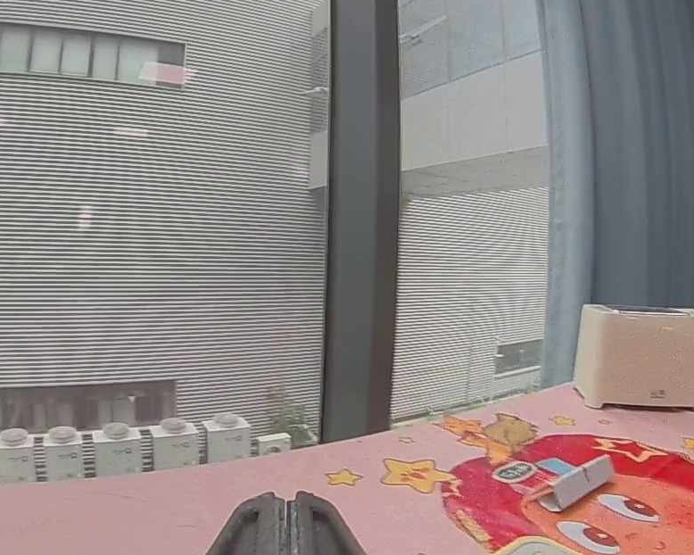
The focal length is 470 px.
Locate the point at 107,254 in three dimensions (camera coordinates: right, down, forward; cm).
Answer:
(-43.4, -4.0, 77.7)

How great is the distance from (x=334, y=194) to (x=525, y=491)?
72.6 cm

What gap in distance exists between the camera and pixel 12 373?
2.278ft

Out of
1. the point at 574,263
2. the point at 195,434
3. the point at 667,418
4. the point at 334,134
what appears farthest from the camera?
the point at 574,263

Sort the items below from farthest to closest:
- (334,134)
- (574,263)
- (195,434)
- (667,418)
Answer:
(574,263), (334,134), (195,434), (667,418)

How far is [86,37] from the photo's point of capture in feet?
2.317

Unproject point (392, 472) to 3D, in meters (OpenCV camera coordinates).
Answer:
(0.054, 0.213, 0.496)

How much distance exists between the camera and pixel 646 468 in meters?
0.503

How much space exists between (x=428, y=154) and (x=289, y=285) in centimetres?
49.6

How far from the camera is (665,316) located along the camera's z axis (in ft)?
2.317

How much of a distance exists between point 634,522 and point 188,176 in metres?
0.858

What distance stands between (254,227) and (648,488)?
79.1 centimetres

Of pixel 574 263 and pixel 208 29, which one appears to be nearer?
pixel 208 29

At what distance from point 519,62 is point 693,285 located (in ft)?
3.719

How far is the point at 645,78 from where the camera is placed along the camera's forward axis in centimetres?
133.1

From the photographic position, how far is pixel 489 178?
1306 mm

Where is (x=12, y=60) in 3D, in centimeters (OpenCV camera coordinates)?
(-57.3, -38.6, 63.7)

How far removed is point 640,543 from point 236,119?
0.914 m

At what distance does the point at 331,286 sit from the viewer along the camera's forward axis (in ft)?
3.392

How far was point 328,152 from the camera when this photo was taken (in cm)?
102.7

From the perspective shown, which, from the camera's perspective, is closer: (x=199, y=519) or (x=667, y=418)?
(x=199, y=519)

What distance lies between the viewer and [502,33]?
133.4 cm

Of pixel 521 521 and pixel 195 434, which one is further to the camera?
pixel 195 434
